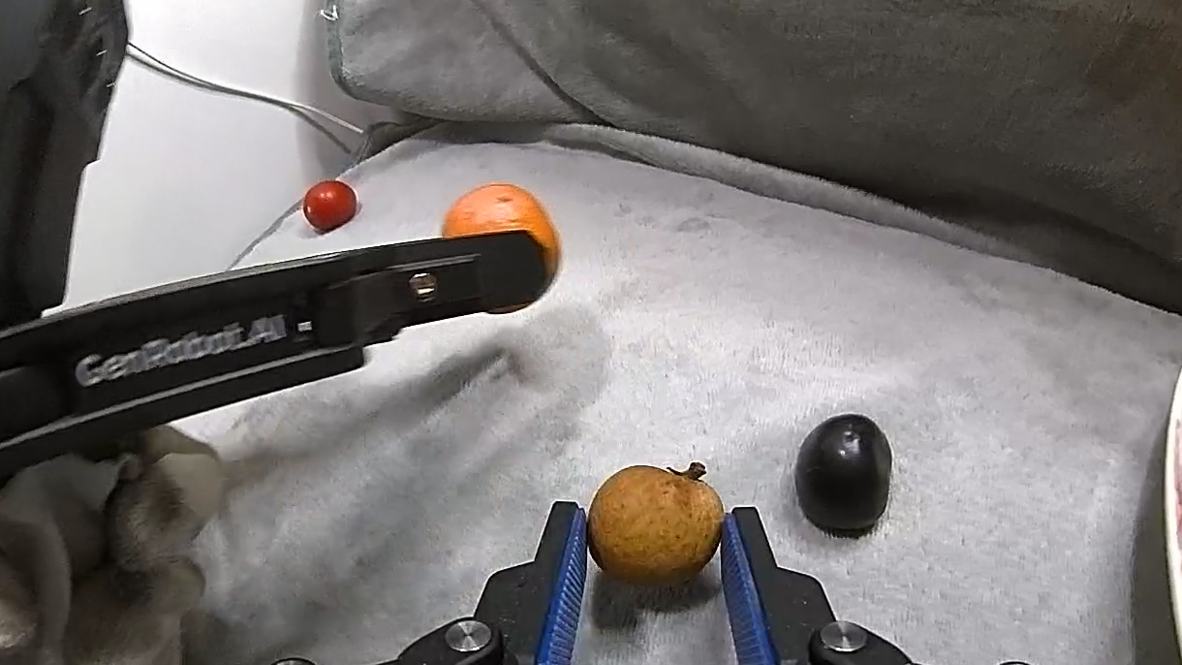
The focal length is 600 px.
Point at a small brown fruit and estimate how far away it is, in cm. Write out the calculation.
Position in the image: (656, 522)
Edge pixels: (588, 528), (721, 522)
Span in the image = sqrt((721 - 588)^2 + (528 - 522)^2) = 133 px
Actual span ≈ 2.7 cm
Distance = focal length * actual span / span in the image = 600 * 2.7 / 133 = 12.2 cm
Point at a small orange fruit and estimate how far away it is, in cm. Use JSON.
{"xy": [495, 207], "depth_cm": 15.4}
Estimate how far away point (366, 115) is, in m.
0.363
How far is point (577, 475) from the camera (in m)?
0.163
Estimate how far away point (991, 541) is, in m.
0.121
